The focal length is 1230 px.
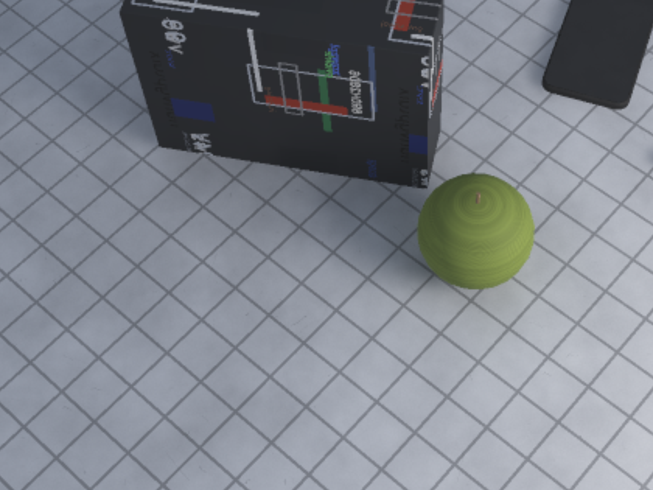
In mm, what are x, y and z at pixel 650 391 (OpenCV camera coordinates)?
(214, 96, 813)

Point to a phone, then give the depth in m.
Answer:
[604, 35], 0.961 m

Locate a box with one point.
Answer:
(288, 66)

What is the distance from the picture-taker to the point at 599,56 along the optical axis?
95.0 centimetres

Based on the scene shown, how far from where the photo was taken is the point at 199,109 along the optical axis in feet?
2.901

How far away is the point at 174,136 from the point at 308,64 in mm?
156

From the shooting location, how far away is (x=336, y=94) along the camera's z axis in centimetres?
83.1

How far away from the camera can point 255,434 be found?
81.5cm

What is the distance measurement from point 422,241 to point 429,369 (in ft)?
0.282

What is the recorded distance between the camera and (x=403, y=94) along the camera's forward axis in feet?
2.669

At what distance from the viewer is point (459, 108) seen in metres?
0.942

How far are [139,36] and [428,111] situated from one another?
0.660 ft

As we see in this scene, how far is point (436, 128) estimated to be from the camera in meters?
0.897

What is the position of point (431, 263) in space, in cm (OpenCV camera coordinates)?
(7.1, 1.3, 83.1)

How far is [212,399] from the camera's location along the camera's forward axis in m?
0.830

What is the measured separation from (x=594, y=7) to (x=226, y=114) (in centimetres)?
31.8
